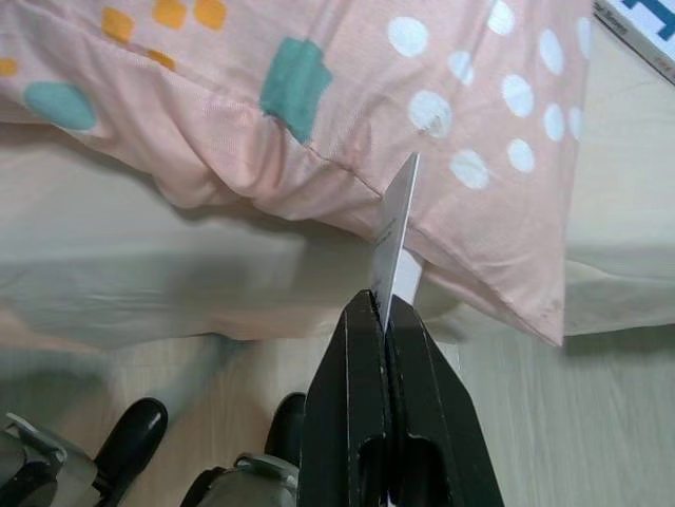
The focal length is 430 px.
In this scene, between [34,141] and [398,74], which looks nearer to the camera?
[398,74]

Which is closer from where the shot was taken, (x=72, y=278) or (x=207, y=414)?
(x=72, y=278)

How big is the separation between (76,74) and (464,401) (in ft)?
0.632

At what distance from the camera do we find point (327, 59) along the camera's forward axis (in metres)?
0.150

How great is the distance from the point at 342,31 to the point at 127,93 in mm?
86

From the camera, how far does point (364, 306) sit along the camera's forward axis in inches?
3.78

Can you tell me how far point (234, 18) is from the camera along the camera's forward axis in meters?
0.148

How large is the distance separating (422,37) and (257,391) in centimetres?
60.1

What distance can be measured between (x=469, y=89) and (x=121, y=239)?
8.74 inches

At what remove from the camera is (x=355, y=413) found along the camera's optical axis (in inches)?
2.69

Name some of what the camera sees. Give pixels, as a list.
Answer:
- white sheet (393, 238)

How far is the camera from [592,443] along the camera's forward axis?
0.709 metres

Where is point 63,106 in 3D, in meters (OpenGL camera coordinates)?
(-0.123, 0.063, -0.190)

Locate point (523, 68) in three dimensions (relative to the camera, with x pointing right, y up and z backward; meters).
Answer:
(0.074, 0.070, -0.167)

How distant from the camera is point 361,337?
3.32 inches

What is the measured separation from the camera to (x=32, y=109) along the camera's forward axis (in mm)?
192

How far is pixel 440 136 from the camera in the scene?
0.530 feet

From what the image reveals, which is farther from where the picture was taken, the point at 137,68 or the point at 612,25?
the point at 612,25
